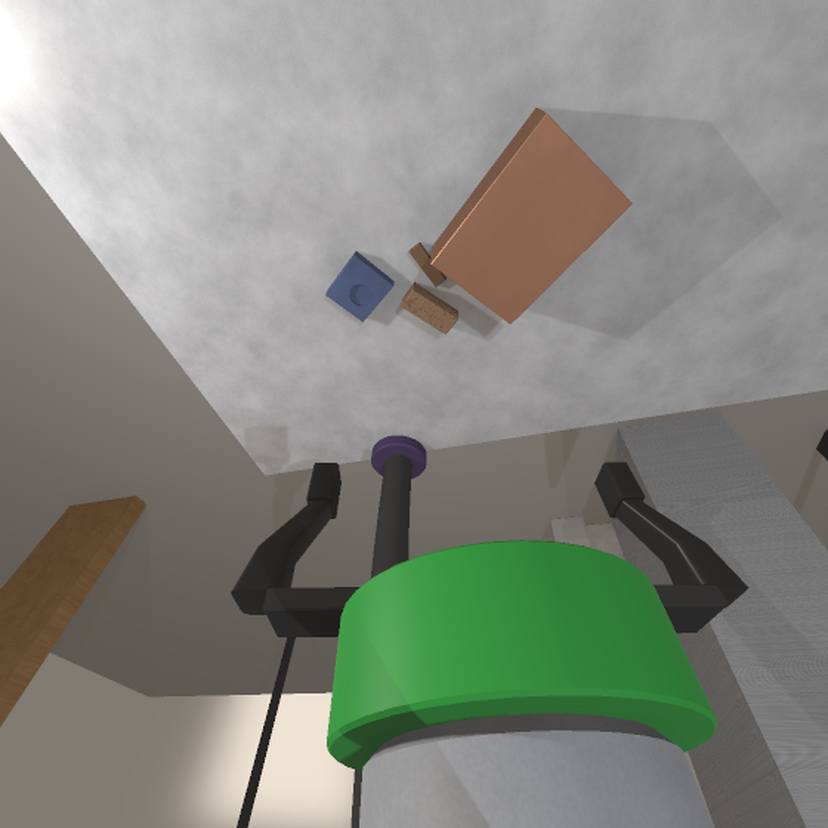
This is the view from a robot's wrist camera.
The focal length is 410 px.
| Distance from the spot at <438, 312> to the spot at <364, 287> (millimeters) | 90 |
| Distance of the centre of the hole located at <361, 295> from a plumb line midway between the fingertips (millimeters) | 137 |
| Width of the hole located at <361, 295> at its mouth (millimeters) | 27 |
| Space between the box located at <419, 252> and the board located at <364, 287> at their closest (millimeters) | 36 |
